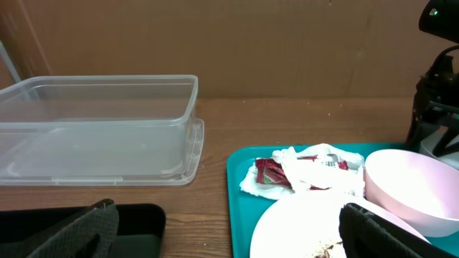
how much further does the gripper need to advance to be level with the bowl at [412, 182]
Reply in plain English.
0.186m ahead.
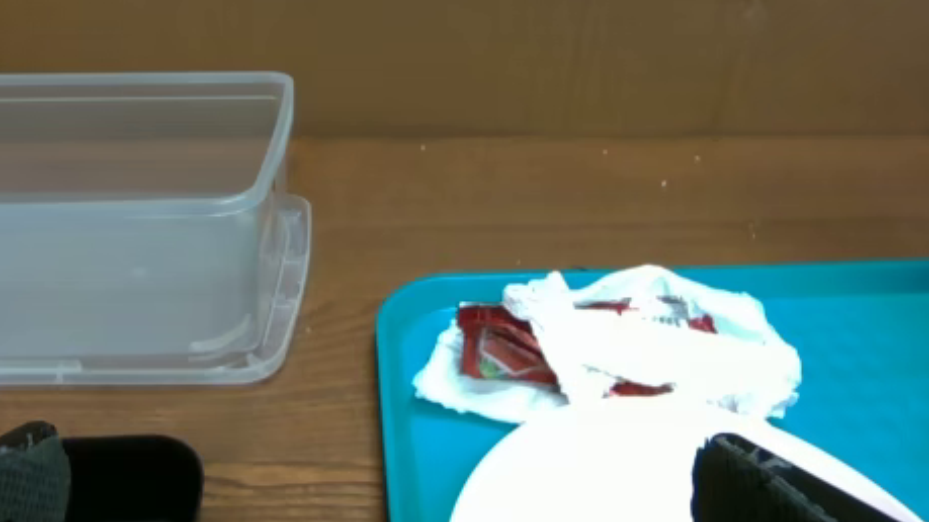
how much further does the gripper need to advance to be level with the teal tray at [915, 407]
Reply in plain English.
0.179m ahead.
